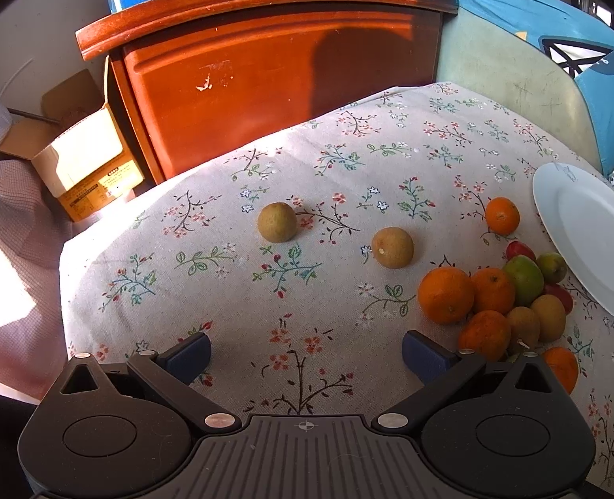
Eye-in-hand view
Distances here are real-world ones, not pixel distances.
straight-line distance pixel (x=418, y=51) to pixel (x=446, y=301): 39.7 centimeters
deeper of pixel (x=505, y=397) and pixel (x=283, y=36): Pixel (x=283, y=36)
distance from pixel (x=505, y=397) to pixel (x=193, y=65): 30.1 centimeters
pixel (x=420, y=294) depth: 15.5 centimeters
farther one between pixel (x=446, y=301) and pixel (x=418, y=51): Pixel (x=418, y=51)
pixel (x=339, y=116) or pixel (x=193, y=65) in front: Pixel (x=193, y=65)
